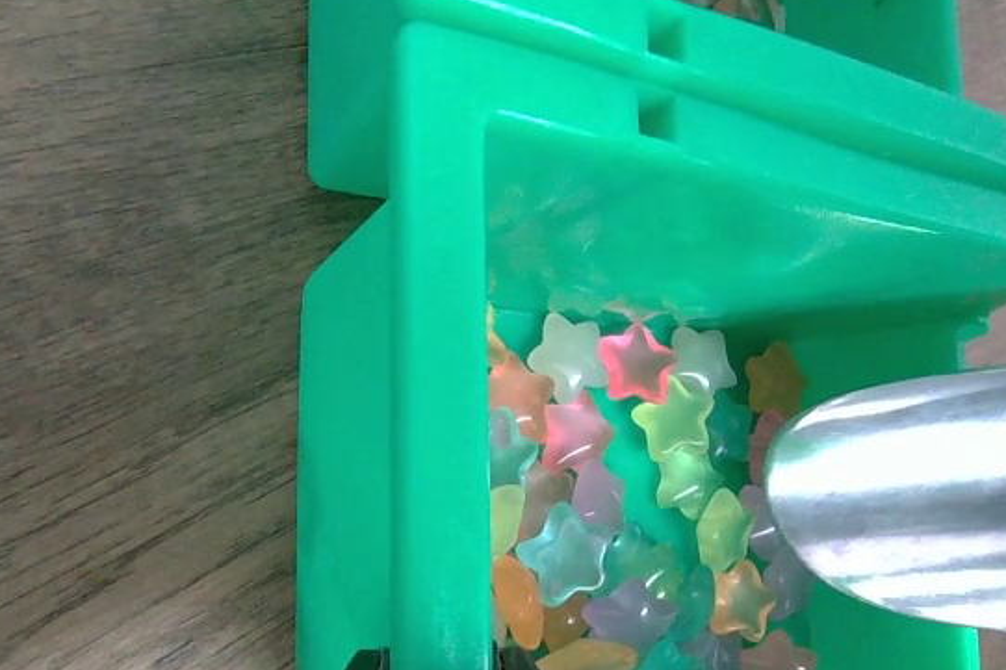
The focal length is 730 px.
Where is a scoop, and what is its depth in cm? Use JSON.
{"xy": [895, 483], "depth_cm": 14.9}
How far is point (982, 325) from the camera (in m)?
0.171
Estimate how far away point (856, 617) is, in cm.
18.9
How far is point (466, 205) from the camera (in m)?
0.080
